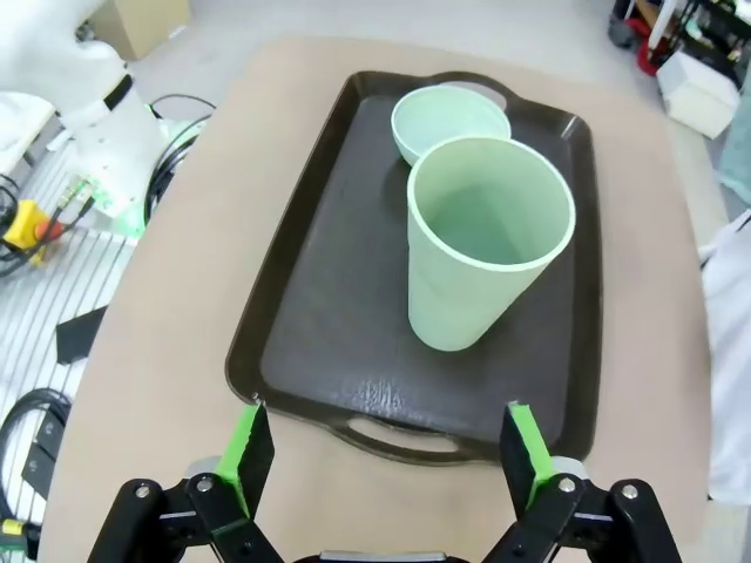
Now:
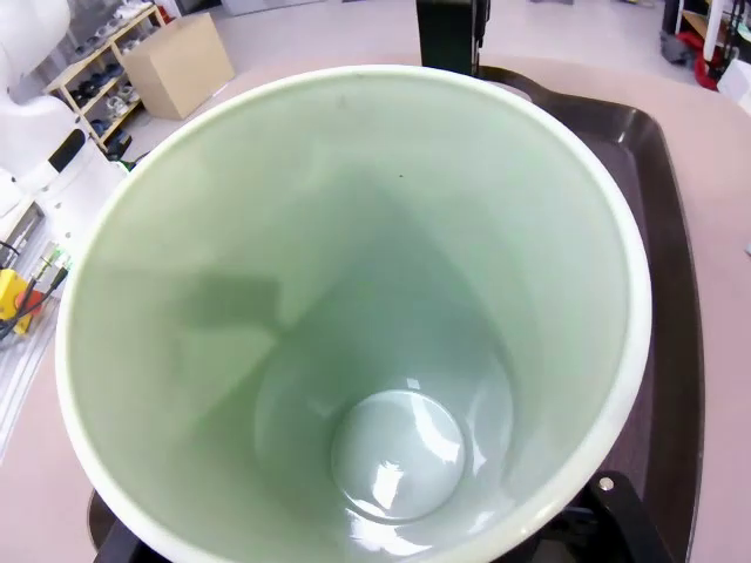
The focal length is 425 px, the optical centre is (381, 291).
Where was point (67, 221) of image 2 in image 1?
[106, 155]
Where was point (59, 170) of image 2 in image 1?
[110, 109]
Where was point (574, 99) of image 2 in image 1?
[536, 104]
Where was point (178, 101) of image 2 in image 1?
[136, 41]
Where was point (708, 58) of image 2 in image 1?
[652, 46]
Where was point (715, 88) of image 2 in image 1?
[654, 74]
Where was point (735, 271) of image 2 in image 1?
[629, 226]
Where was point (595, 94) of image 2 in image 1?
[549, 98]
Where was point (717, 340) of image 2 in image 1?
[614, 263]
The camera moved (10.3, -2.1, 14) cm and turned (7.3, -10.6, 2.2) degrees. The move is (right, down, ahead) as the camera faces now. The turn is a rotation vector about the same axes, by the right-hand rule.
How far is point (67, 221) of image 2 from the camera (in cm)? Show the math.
Same point in image 1: (106, 155)
Lens distortion: too large to triangulate
Estimated depth: about 42.4 cm
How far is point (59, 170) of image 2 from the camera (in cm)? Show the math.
Same point in image 1: (110, 109)
Lens distortion: too large to triangulate
Estimated depth: about 37.8 cm
